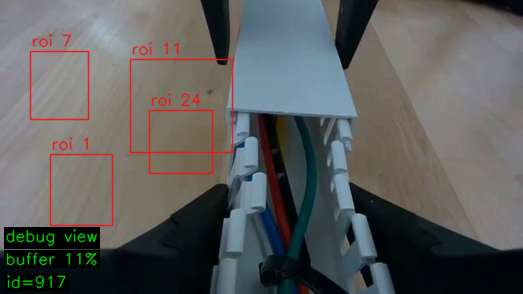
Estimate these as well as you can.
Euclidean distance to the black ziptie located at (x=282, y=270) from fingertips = 0.030 m
